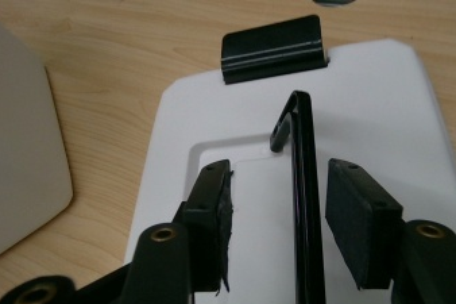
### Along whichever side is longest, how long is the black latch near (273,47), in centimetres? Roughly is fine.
6 centimetres.

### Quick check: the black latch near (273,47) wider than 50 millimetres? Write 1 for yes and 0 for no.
0

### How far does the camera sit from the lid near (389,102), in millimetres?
165 millimetres.

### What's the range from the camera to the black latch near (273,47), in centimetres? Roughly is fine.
18 centimetres.

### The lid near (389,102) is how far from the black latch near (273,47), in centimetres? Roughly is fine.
8 centimetres.

